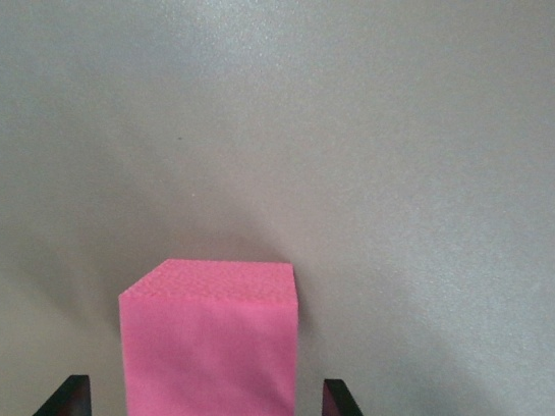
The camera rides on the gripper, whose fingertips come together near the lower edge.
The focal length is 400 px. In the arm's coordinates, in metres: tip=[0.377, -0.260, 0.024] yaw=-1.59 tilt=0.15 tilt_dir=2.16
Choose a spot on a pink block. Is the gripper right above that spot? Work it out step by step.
Pink block: at (210, 326)
Going straight down, the gripper lands at: (207, 398)
Offset right in the image ≈ 0.007 m
Offset up in the image ≈ 0.042 m
Image right, in the arm's axes = (cos(yaw), sin(yaw)) = (cos(-1.59), sin(-1.59)) = (-0.019, -1.000)
Image up, in the arm's axes = (-sin(yaw), cos(yaw)) = (1.000, -0.019)
Move = offset right · image right + offset up · image up = 0.007 · (-0.019, -1.000) + 0.042 · (1.000, -0.019) = (0.042, -0.008) m
Goal = tip + move = (0.377, -0.260) + (0.042, -0.008) = (0.419, -0.268) m
Length of the move = √(0.042² + (-0.008)²) = 0.043 m
Lined up (within 0.02 m)? 0.043 ≥ 0.02, so no
